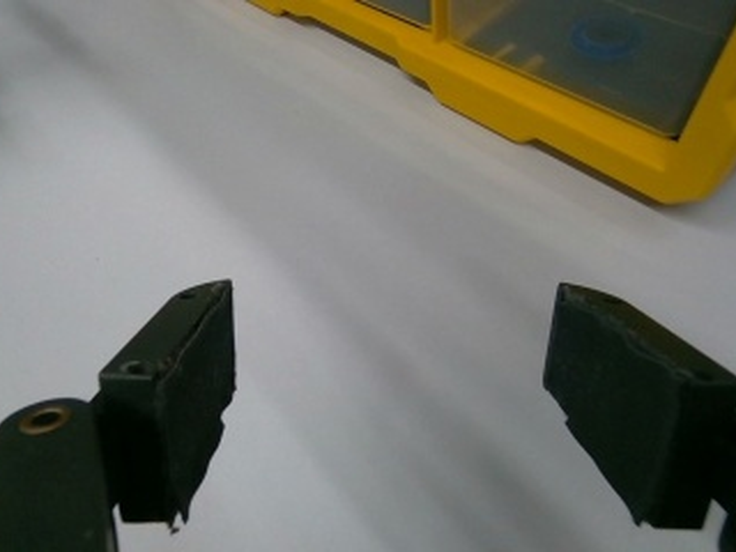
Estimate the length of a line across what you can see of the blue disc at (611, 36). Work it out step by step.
Real span ~ 2.3 cm
Opposite edges: (571, 36), (638, 36)
Span in pixels = 638 - 571 = 67 px
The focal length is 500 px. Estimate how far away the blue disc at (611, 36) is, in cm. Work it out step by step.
Distance from the camera = focal length * real span / span in pixels = 500 * 2.3 / 67 = 17.2 cm
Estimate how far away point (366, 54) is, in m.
0.287
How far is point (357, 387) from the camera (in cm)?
18.1
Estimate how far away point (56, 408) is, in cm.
6.8
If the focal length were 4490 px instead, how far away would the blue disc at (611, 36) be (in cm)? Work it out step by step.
Distance from the camera = focal length * real span / span in pixels = 4490 * 2.3 / 67 = 154.1 cm
